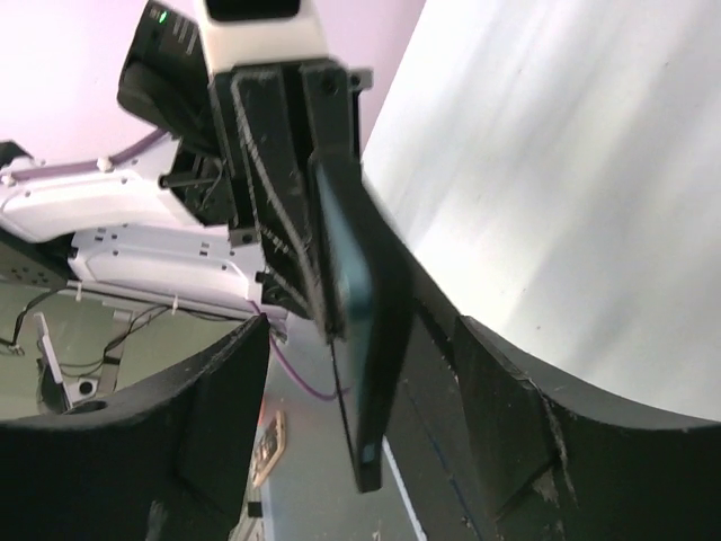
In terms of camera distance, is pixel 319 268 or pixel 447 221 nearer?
pixel 319 268

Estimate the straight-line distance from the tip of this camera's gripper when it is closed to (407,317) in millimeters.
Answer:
35

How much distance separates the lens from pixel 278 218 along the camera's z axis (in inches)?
8.94

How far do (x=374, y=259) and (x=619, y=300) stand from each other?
0.717ft

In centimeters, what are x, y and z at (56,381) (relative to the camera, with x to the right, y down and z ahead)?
(-47.2, 16.5, 66.5)

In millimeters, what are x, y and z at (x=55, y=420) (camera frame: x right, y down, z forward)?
(-45, 21, 63)

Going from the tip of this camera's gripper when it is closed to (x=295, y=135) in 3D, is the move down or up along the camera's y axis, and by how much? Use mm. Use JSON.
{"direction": "up", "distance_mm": 81}

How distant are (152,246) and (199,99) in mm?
238

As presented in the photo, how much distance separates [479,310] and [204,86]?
273 millimetres

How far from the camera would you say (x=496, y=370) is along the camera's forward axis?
100 mm

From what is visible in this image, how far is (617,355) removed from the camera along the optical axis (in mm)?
262

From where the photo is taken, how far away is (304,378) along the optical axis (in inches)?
29.24

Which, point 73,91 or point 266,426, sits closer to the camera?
point 73,91

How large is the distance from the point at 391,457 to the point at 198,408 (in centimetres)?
39.8

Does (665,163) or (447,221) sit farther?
(447,221)

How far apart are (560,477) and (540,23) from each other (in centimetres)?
44.7

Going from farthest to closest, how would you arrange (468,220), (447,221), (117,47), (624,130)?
(117,47), (447,221), (468,220), (624,130)

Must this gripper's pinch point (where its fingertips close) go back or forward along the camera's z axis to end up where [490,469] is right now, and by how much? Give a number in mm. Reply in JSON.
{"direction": "back", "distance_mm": 43}

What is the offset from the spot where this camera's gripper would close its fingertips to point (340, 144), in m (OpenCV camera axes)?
(-0.011, -0.078, 0.059)

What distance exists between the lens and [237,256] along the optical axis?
1.587ft

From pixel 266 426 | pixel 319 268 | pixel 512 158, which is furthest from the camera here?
pixel 266 426

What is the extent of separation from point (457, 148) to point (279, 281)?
31.4 centimetres

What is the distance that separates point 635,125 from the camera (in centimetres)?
28.7

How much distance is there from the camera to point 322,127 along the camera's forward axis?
0.670 feet

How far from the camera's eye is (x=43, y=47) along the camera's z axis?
61.3 centimetres

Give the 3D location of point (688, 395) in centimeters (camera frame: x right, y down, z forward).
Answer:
(16.5, 6.2, 22.2)

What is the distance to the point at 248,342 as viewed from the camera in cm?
12.1
